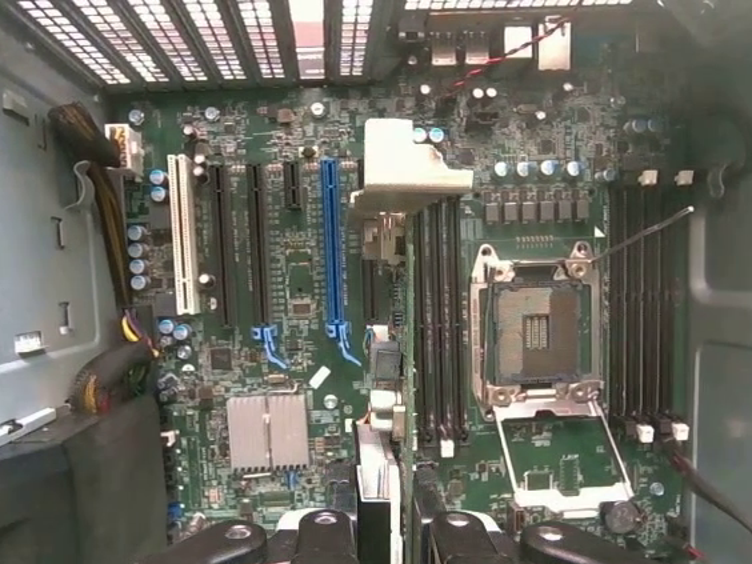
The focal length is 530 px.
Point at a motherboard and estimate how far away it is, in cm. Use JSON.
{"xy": [312, 316], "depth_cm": 30.1}
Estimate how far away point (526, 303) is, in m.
0.302
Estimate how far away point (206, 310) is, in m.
0.299
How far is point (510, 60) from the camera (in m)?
0.270
